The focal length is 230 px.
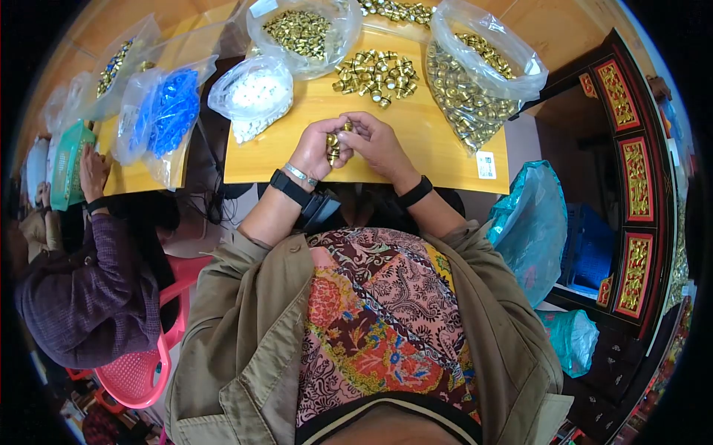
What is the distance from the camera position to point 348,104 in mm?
388

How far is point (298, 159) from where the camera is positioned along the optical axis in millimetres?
312

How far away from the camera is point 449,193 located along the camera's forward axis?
0.86m

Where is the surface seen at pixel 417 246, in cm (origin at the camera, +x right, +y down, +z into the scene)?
(7.5, 2.1, 25.8)

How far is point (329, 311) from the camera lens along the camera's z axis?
0.20 metres

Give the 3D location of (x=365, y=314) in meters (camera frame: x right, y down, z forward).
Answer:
(0.011, 0.079, 0.196)

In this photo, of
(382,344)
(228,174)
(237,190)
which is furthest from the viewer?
(237,190)

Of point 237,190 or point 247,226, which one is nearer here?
point 247,226

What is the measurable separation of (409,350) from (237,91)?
0.46 meters

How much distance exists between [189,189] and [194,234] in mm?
203

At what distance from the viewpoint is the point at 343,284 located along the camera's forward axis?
0.672 ft

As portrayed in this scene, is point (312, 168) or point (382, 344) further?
point (312, 168)

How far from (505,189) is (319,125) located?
1.345ft

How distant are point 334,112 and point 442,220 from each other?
0.909ft

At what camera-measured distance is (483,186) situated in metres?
0.42

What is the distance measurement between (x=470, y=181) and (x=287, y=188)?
0.35 metres

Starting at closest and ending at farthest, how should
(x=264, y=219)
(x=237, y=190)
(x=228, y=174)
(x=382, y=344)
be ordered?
(x=382, y=344), (x=264, y=219), (x=228, y=174), (x=237, y=190)

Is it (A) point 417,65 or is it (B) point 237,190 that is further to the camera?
(B) point 237,190

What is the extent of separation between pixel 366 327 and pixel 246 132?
1.233 ft

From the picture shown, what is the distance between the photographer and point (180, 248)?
742 mm

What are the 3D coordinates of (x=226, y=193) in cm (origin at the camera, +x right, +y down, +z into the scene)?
(-53.0, -14.3, 83.8)

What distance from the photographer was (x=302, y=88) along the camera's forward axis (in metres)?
0.38

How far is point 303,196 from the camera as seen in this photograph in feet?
1.08
